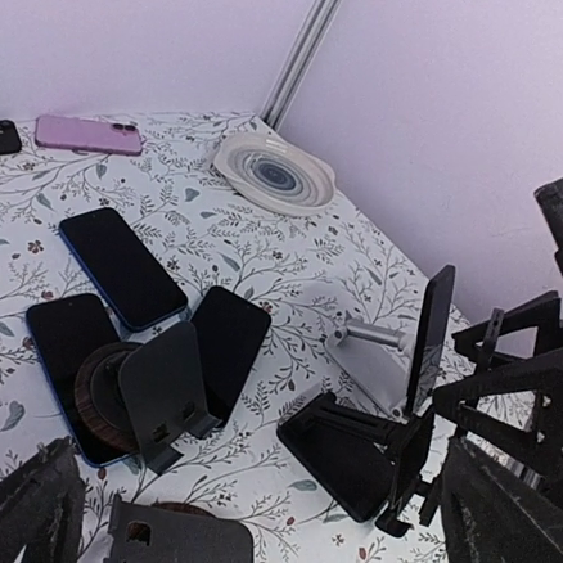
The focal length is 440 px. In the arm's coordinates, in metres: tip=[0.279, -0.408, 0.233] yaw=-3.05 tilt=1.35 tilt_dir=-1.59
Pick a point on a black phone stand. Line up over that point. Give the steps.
Black phone stand: at (160, 375)
Going straight down, the gripper lands: below the image
Offset right in the image: about -0.005 m
Offset up in the image: about 0.116 m
Image right, in the arm's axes = (cos(yaw), sin(yaw)) = (cos(-3.05), sin(-3.05)) = (-0.996, -0.091)
Image up, in the arm's axes = (-sin(yaw), cos(yaw)) = (0.091, -0.996)
Move = offset right * image right + offset up * image up = -0.005 * (-0.996, -0.091) + 0.116 * (0.091, -0.996) = (0.016, -0.115) m
Goal = tip + move = (0.279, -0.408) + (0.016, -0.115) = (0.295, -0.523) m
Length of the move = sqrt(0.016^2 + (-0.115)^2) = 0.116 m
Already lined up (within 0.02 m)? 0.116 >= 0.02, so no
